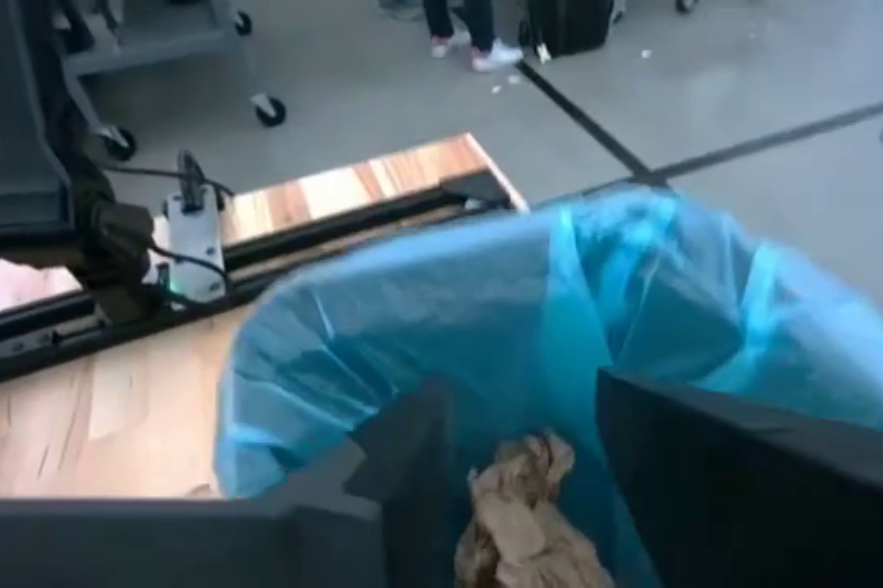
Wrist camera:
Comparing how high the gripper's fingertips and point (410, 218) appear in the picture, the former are lower.
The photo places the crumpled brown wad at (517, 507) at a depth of 22.8cm.
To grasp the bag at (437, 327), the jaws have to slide left.
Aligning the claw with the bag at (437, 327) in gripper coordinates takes 2.5cm left and 2.5cm down.
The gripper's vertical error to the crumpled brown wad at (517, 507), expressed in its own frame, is 10.8cm down.
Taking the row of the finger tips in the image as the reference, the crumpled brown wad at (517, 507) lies below it.
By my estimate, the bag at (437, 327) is 20.2cm from the camera.
